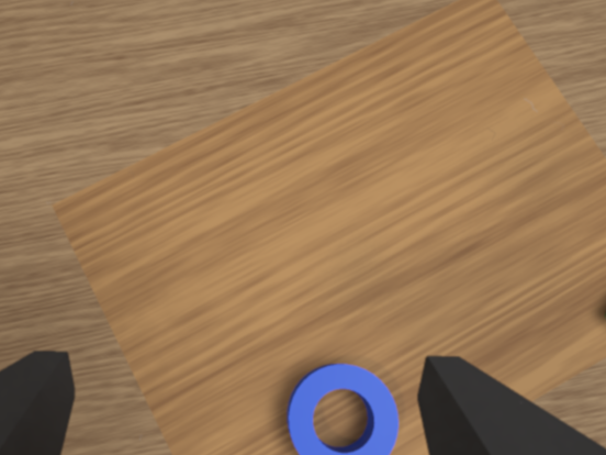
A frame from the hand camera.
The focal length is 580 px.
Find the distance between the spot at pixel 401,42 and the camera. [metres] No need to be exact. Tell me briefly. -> The depth of the spot at pixel 401,42 is 0.37 metres.
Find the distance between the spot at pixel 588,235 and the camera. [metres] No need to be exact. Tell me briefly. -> The depth of the spot at pixel 588,235 is 0.35 metres.
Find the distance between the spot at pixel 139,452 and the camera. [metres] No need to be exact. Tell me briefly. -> The depth of the spot at pixel 139,452 is 0.31 metres.
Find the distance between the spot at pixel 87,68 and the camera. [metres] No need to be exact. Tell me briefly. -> The depth of the spot at pixel 87,68 is 0.35 metres.
